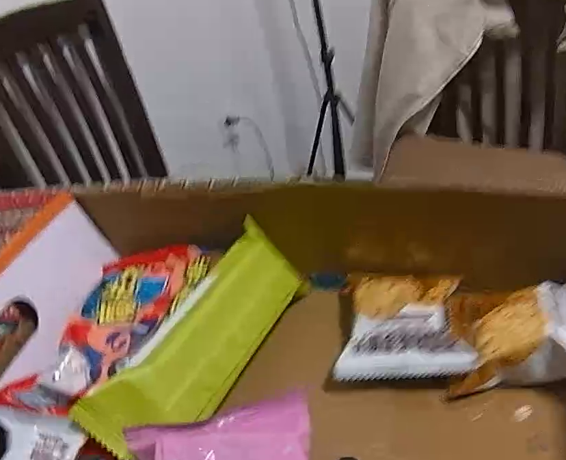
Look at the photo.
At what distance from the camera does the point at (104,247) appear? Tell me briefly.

The point at (104,247) has a depth from the camera of 32.3 centimetres.

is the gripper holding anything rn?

nothing visible in grip

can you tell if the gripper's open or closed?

can't tell, jaws not in view

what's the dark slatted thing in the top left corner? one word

chair

